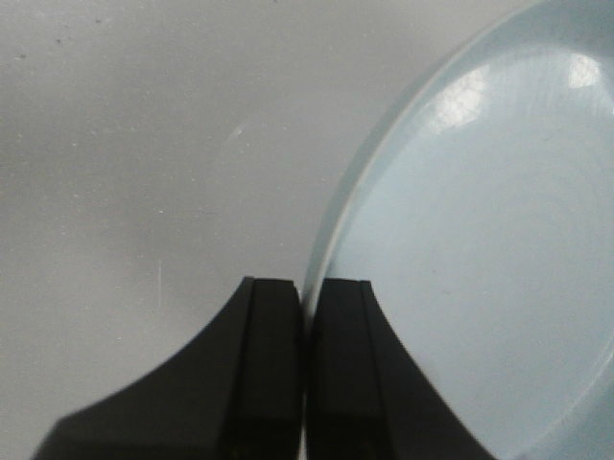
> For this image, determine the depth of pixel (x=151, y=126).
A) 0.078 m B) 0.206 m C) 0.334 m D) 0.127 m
B) 0.206 m
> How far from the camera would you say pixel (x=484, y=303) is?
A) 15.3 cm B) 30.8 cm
A) 15.3 cm
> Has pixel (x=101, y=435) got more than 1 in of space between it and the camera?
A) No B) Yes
B) Yes
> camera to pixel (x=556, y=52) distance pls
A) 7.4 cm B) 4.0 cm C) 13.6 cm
C) 13.6 cm
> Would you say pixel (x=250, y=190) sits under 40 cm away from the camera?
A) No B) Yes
B) Yes
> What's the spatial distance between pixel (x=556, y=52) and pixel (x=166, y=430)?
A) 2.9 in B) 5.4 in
B) 5.4 in
